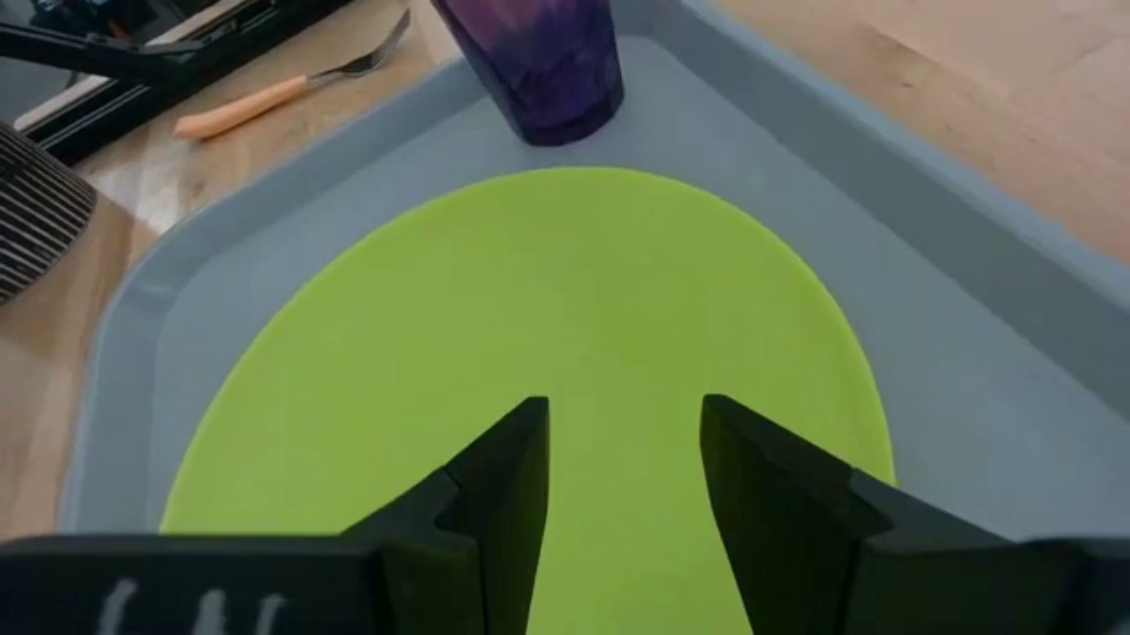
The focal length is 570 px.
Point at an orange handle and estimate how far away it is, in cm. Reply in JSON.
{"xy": [198, 126], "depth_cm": 42.0}
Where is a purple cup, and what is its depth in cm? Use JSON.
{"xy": [535, 43], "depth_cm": 25.1}
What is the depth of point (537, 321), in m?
0.229
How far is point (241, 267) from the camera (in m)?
0.322
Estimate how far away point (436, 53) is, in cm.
38.3
